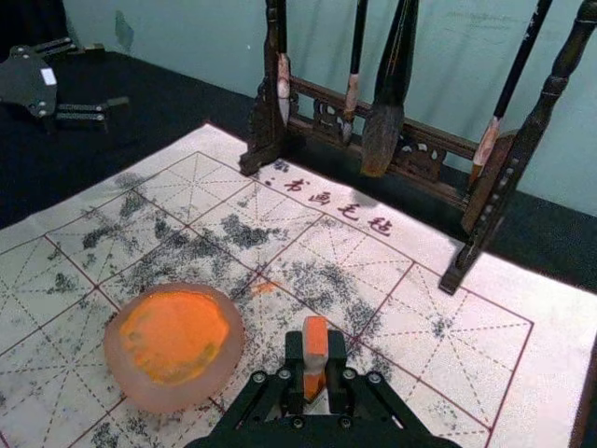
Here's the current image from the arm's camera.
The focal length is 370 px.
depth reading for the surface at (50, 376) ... 26 centimeters.
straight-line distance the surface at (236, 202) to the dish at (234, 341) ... 17 centimeters.
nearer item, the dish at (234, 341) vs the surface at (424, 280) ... The dish at (234, 341).
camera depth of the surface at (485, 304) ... 30 centimeters.
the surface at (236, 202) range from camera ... 39 centimeters.
